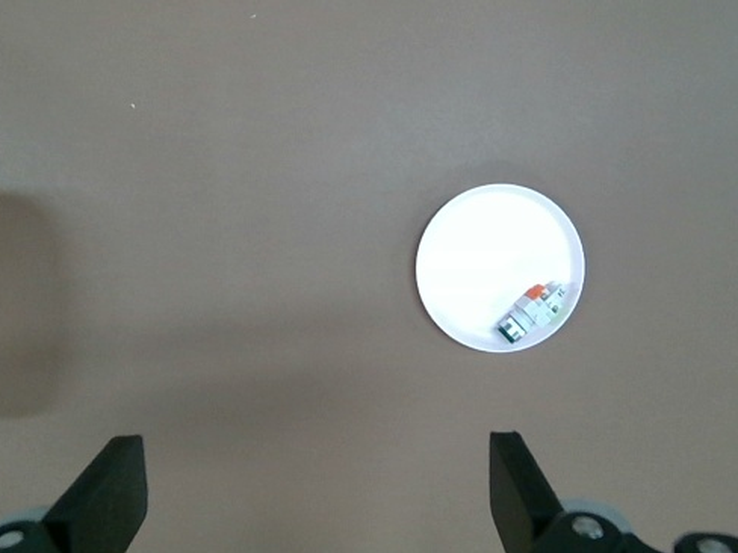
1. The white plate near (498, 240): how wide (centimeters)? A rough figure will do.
Approximately 18 centimeters.
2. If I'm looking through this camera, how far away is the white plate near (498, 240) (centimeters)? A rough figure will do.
Maybe 65 centimeters.
